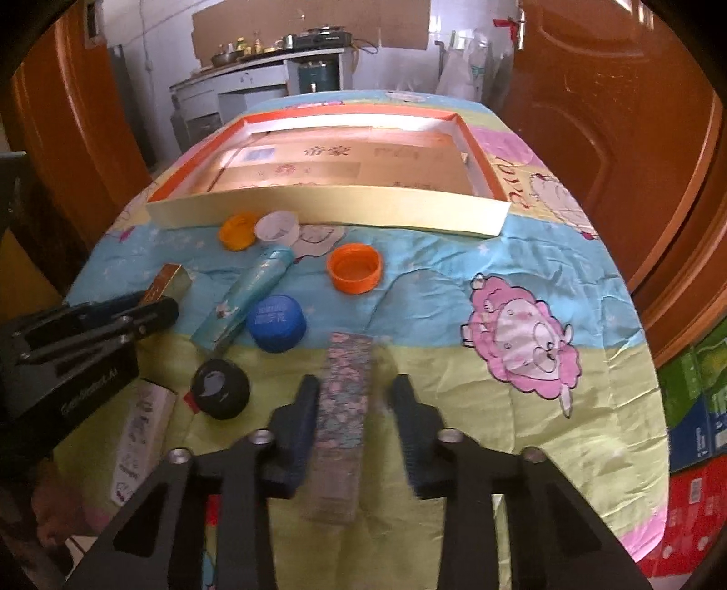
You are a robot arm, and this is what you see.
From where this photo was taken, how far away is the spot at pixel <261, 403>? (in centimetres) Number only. 12.4
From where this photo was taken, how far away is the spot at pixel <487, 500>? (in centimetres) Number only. 5.1
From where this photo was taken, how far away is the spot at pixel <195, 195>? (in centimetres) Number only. 17.9
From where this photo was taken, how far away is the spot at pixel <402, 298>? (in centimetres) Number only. 15.5
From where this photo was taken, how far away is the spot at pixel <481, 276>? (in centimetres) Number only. 16.3
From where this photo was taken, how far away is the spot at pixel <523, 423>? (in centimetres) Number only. 11.2
